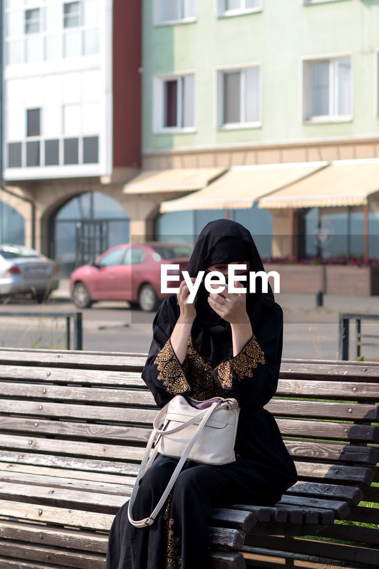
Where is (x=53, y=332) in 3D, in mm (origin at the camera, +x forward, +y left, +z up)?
(11168, 1429, -504)

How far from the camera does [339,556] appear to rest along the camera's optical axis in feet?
14.5

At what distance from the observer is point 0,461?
5.30 metres

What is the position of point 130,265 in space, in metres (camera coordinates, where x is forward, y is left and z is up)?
(25.38, 1.41, 0.44)

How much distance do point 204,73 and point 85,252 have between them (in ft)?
26.2

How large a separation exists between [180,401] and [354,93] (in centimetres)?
2552

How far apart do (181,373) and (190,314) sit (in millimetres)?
239

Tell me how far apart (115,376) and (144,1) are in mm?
29522

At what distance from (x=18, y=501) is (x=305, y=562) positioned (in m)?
1.31

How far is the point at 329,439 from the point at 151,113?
29.2 meters

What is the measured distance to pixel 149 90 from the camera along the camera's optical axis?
108 feet

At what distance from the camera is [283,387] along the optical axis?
4604 millimetres

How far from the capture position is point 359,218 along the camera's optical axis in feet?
98.8

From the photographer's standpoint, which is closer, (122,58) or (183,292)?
(183,292)

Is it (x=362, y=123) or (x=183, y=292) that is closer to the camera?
(x=183, y=292)

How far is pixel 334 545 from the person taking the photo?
445 centimetres

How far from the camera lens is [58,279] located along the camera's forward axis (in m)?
28.5

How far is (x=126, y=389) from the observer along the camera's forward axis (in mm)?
5033

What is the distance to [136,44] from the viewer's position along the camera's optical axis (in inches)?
1294

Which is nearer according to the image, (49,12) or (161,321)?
(161,321)

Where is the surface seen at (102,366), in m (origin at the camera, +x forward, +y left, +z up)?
(5.07, 0.41, -0.39)

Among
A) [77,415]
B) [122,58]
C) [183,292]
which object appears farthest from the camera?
[122,58]

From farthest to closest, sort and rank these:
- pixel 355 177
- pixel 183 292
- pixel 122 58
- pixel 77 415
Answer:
pixel 122 58
pixel 355 177
pixel 77 415
pixel 183 292
